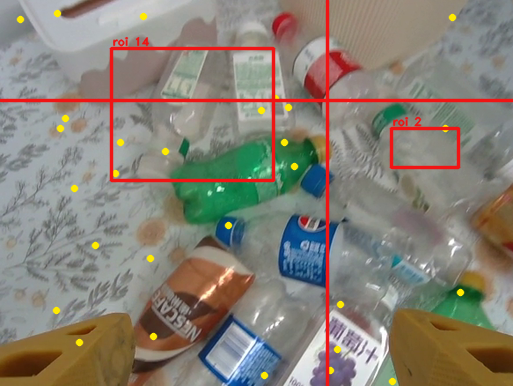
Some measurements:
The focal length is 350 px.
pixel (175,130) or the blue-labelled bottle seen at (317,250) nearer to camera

The blue-labelled bottle seen at (317,250).

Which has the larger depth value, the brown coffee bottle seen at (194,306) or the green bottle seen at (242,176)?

The green bottle.

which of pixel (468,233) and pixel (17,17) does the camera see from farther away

Pixel (17,17).

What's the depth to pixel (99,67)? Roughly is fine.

Approximately 36 cm.

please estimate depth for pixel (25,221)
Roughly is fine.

Approximately 35 cm.

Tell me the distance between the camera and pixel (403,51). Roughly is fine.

Approximately 44 cm.

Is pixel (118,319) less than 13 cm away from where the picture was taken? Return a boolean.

True

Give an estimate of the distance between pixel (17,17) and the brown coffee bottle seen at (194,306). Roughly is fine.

Approximately 49 cm.

